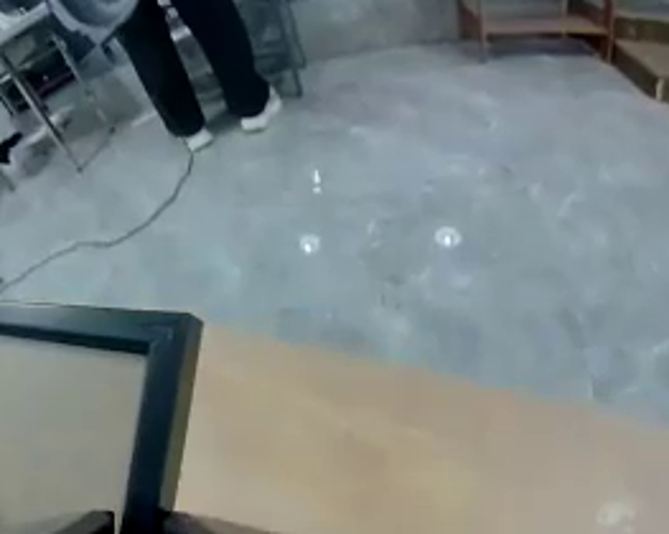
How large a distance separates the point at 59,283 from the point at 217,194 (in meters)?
0.654

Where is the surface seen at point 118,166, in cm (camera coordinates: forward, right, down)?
(164.0, -96.9, -52.1)

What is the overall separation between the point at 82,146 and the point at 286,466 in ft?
7.793

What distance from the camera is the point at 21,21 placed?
1331 mm

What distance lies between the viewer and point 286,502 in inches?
8.93

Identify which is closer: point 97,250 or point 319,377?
point 319,377

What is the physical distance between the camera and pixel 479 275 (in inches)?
37.54

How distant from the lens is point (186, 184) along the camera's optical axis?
4.555 feet

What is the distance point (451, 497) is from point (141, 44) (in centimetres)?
158.0

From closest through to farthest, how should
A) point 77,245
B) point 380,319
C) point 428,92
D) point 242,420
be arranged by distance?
point 242,420, point 380,319, point 77,245, point 428,92

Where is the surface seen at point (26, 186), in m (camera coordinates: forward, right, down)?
(1.790, -1.725, -0.569)

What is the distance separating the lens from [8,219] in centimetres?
156.7

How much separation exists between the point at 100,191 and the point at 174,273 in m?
0.790

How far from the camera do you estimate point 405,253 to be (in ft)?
3.344

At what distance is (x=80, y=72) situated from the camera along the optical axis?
1.773 m

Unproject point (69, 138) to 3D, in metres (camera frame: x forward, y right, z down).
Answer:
(2.082, -1.596, -0.924)

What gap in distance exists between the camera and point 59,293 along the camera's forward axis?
1079mm

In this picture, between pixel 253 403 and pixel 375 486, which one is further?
pixel 253 403

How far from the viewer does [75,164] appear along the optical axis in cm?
171.3

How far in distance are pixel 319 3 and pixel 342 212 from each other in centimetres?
125.8

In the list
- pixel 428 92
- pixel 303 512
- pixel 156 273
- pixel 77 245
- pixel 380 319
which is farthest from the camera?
pixel 428 92

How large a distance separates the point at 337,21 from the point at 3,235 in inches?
77.67
